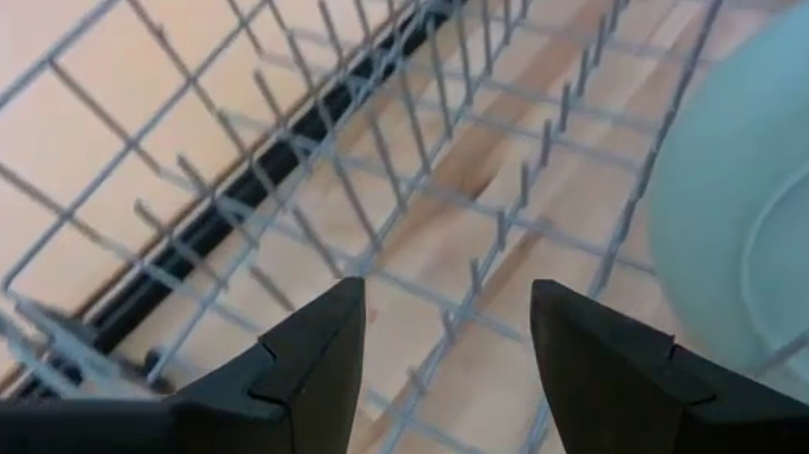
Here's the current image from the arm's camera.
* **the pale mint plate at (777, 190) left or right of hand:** right
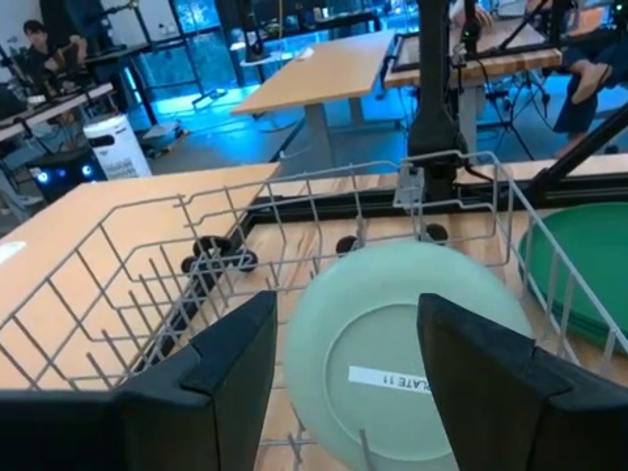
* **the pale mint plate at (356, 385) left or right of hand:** right
